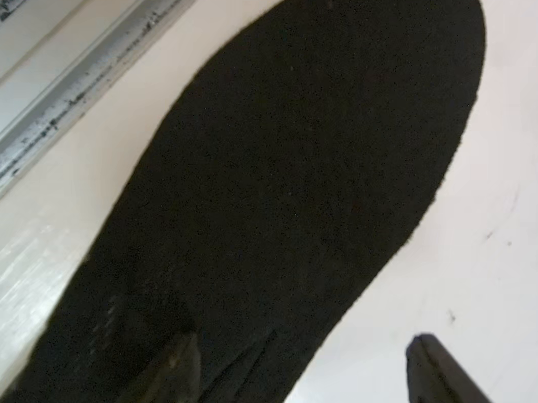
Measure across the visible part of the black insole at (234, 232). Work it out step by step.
Real size ≈ 7.3 cm
Edges: (134, 170), (351, 304)
Size in pixels = sqrt((351 - 134)^2 + (304 - 170)^2) = 255 px
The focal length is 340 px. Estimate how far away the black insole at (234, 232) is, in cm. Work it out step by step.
Depth = focal length * real size / size in pixels = 340 * 7.3 / 255 = 9.7 cm
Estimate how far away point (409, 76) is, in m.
0.11
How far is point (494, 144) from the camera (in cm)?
12.9
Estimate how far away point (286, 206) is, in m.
0.10
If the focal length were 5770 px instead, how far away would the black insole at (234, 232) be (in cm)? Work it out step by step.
Depth = focal length * real size / size in pixels = 5770 * 7.3 / 255 = 165.2 cm
